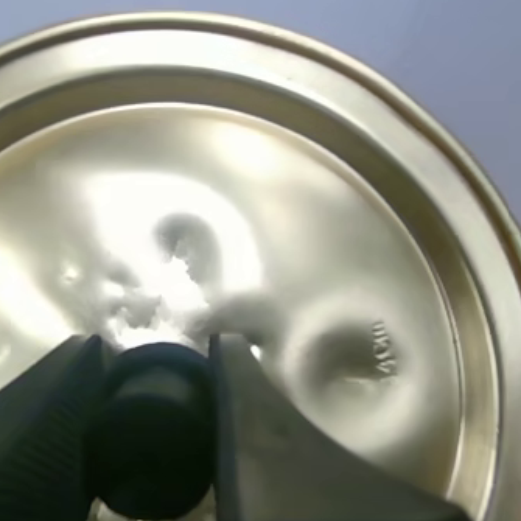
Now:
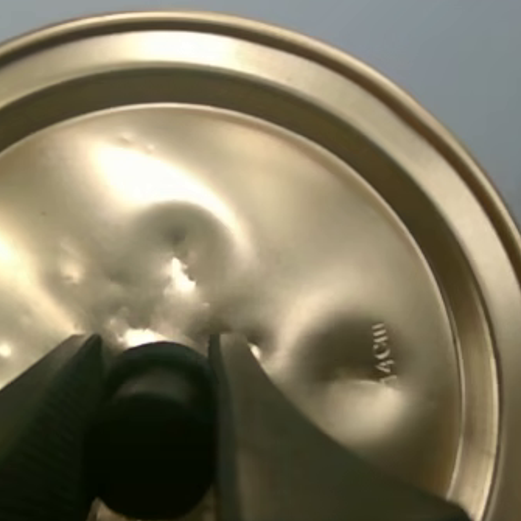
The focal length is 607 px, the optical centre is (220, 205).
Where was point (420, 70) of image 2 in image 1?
out of view
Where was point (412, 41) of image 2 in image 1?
out of view
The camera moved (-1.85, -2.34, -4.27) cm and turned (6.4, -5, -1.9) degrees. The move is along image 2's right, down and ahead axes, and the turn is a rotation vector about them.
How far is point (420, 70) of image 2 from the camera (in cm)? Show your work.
Same point in image 1: out of view, so can't triangulate
Depth by eye ≈ 36.3 cm
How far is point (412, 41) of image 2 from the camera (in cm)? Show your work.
Same point in image 1: out of view, so can't triangulate
Depth by eye ≈ 35.5 cm
